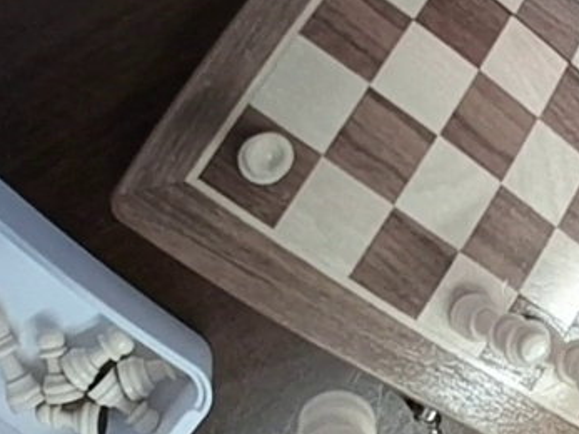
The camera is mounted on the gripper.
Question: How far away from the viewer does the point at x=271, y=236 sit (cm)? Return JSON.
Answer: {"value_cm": 19}

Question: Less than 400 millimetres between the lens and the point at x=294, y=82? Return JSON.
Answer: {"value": true}

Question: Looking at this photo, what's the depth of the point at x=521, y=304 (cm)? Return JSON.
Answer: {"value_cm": 20}

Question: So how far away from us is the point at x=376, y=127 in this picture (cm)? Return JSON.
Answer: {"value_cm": 19}

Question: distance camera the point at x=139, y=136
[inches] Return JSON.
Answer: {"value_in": 8}

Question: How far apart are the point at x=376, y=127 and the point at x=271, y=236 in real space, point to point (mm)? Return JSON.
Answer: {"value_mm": 52}

